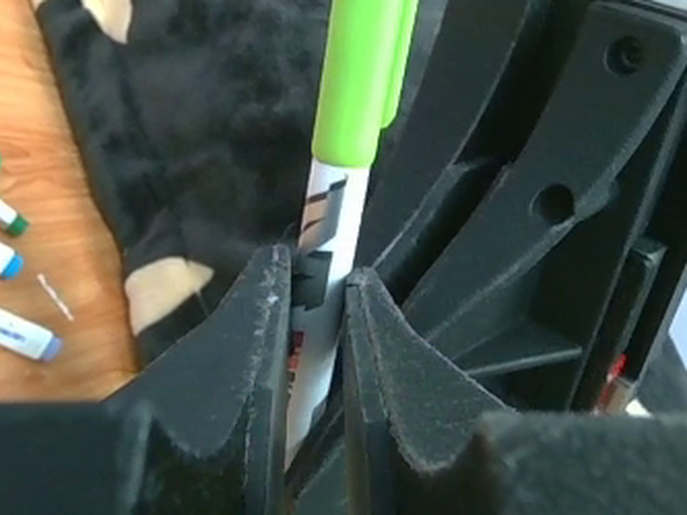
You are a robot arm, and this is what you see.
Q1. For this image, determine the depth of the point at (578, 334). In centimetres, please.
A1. Roughly 18.6cm.

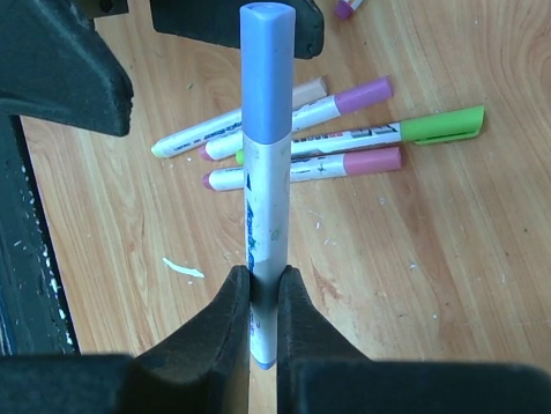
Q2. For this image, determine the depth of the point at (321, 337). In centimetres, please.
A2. Roughly 8.7cm.

